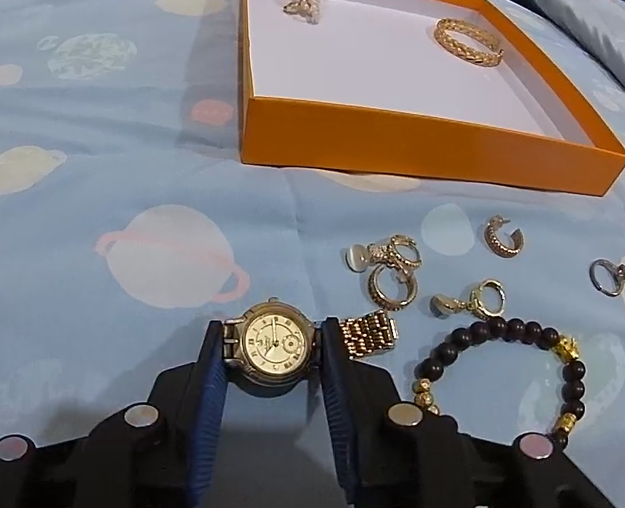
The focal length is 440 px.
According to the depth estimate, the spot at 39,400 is 10.1 centimeters from the camera.
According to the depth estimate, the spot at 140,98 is 18.3 centimeters from the camera.
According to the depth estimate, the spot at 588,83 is 32.1 centimeters from the camera.
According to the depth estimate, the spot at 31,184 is 14.2 centimeters from the camera.
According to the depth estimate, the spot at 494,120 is 23.3 centimeters from the camera.
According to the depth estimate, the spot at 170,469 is 6.5 centimeters from the camera.
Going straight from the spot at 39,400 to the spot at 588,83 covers 44.2 centimeters.
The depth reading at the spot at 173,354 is 11.9 centimeters.
